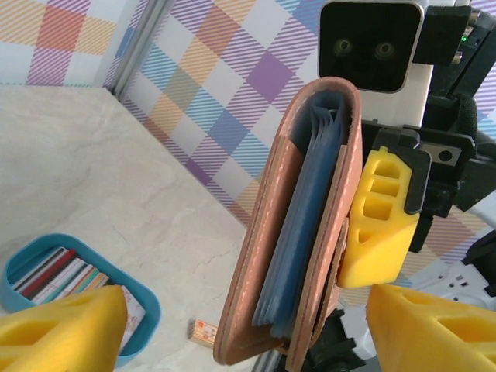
Would the blue tray at (151, 306) need to be moved right to sit directly in line with the unmoving gripper? Reply YES or NO. YES
To reach the credit cards at (53, 271), which way would the blue tray at (151, 306) need to slide across the image, right or left? left
Hey, if I want the gripper to keep clear of the blue tray at (151, 306), should it head down or up in the picture? up
Is 10 centimetres of forward travel enough to carry the fingertips beyond the point where they line up with the credit cards at (53, 271)? Reply YES or NO. NO
Would the fingertips undershoot the blue tray at (151, 306) if the gripper advanced 40 centimetres? Reply YES or NO. NO
